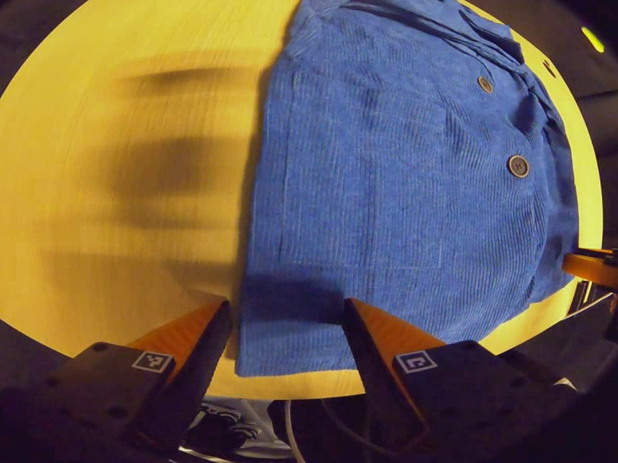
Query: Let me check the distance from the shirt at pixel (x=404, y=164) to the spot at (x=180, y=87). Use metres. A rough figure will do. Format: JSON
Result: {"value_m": 0.19}
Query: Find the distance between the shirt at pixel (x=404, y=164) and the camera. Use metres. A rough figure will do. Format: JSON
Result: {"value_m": 0.17}
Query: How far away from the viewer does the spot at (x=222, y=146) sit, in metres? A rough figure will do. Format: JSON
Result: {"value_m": 0.16}
